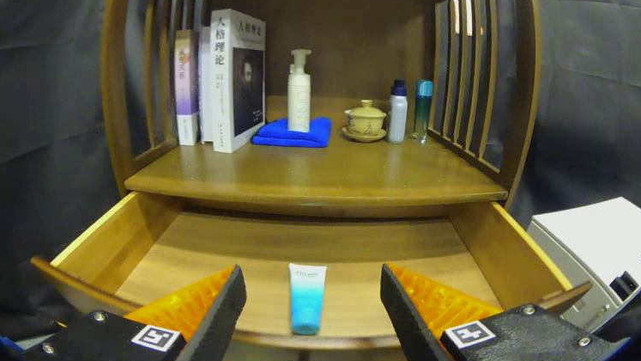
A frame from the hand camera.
The 3D distance between the spot at pixel x=504, y=53 and the folded blue cloth at x=284, y=137 comes to 111 cm.
Of the spot at pixel x=184, y=216 and the wooden drawer at x=507, y=252, the one with the larger depth is the spot at pixel x=184, y=216.
Of the spot at pixel x=89, y=97 and the folded blue cloth at x=284, y=137, nearest the camera position is the folded blue cloth at x=284, y=137.
The picture puts the spot at pixel x=504, y=53 at a depth of 91 cm.
From the viewpoint of this photo, the pump bottle at x=299, y=91 is 49 cm away.
